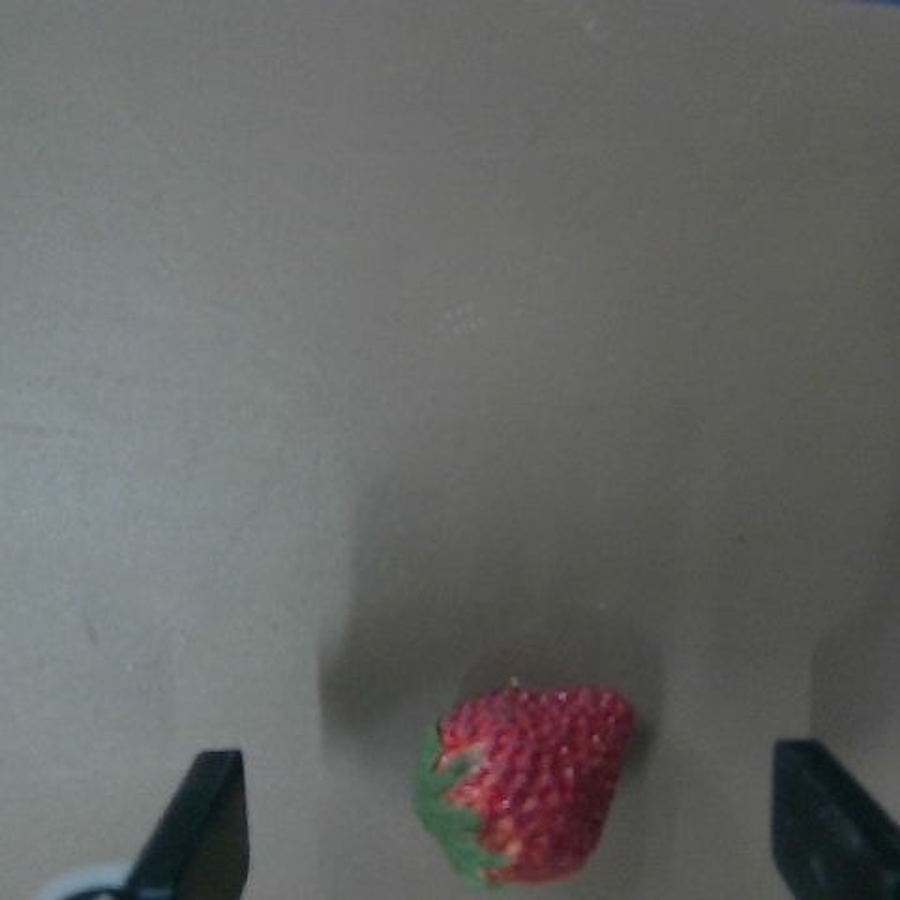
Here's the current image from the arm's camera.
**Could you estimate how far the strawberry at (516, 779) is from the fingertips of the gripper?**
28 millimetres

